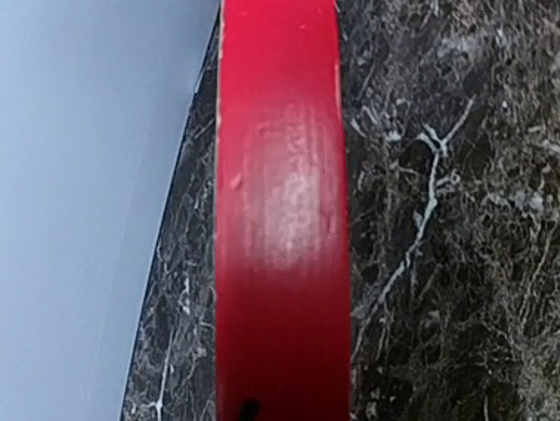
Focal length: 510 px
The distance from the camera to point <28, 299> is 58 cm.
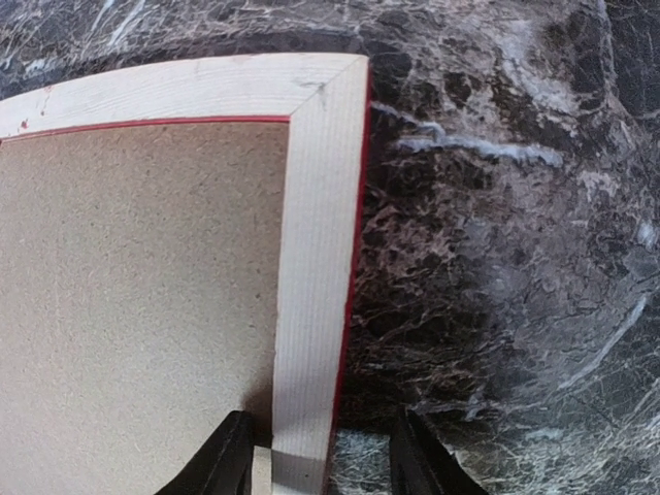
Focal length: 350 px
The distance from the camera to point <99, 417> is 12 cm.
